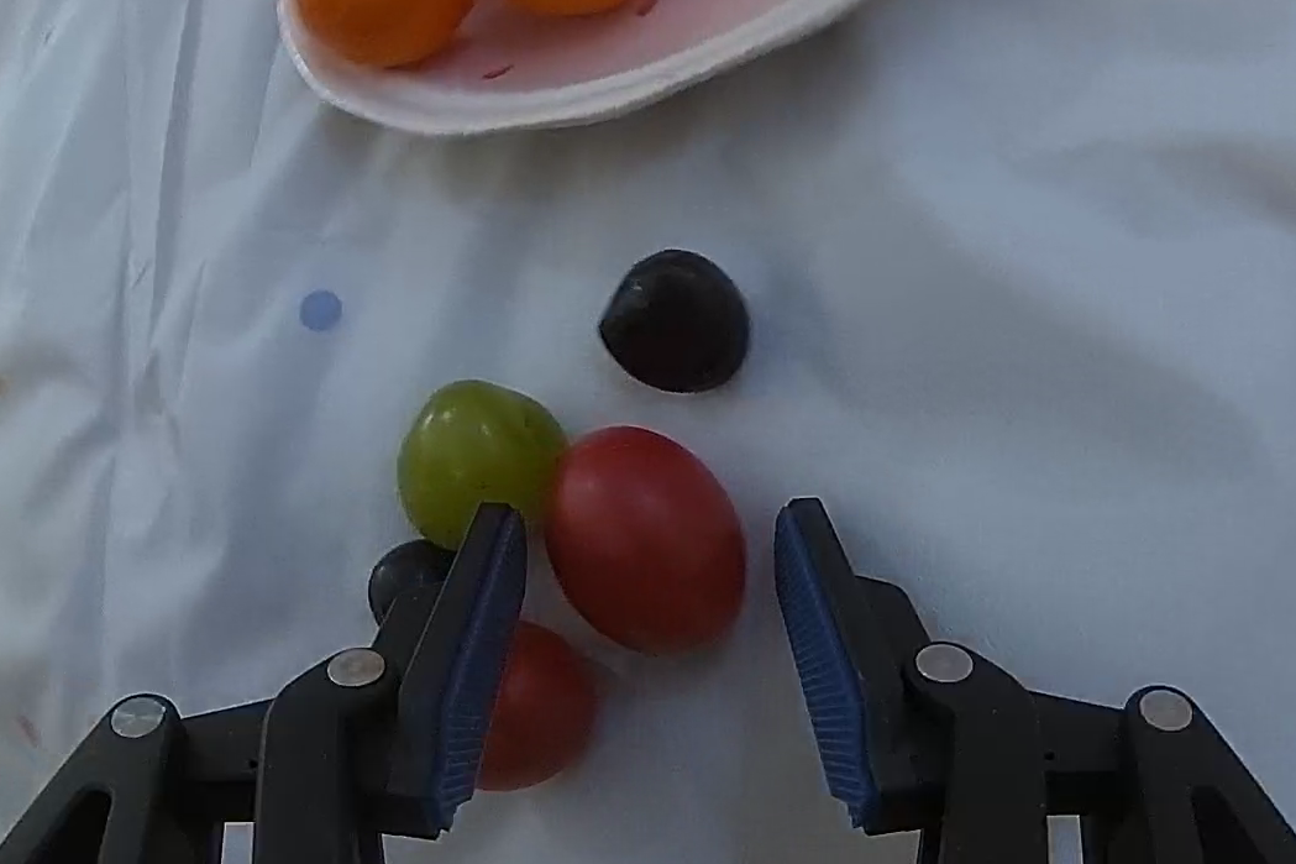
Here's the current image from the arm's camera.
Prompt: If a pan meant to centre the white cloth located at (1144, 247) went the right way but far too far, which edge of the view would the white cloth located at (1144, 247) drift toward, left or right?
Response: left

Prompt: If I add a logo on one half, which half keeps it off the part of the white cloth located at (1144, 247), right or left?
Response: left

